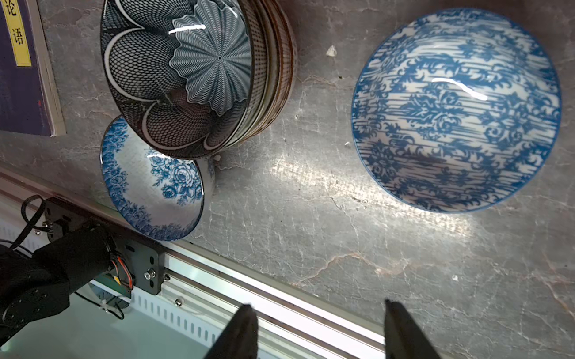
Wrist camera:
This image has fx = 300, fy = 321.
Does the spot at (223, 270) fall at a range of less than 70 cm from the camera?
yes
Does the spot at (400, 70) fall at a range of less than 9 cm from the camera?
no
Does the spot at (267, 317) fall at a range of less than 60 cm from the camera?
yes
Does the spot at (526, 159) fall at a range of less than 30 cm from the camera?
yes
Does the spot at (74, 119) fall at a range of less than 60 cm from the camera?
yes
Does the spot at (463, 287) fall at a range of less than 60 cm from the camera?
yes
